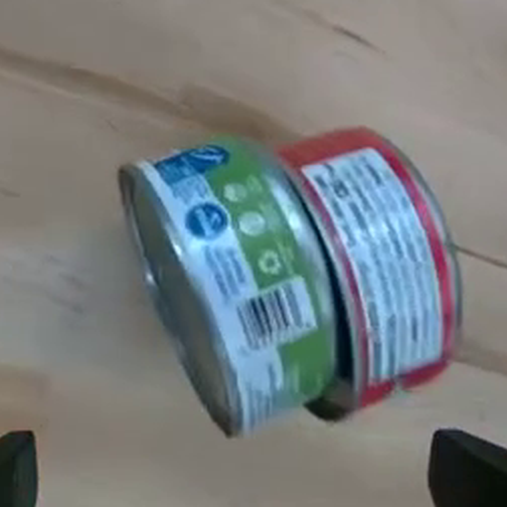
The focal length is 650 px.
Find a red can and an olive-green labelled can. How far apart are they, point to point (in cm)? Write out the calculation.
Red can: at (367, 196), depth ~ 16.8 cm
Olive-green labelled can: at (224, 234), depth ~ 15.6 cm
Offset across the image ~ 4.0 cm
Depth offset = 16.8 - 15.6 = 1.2 cm
Total distance = sqrt(offset across the image**2 + depth offset**2) = sqrt(4.0**2 + 1.2**2) = 4.2 cm
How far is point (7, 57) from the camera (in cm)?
19.8
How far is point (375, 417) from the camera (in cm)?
28.5
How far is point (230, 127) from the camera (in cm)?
22.2
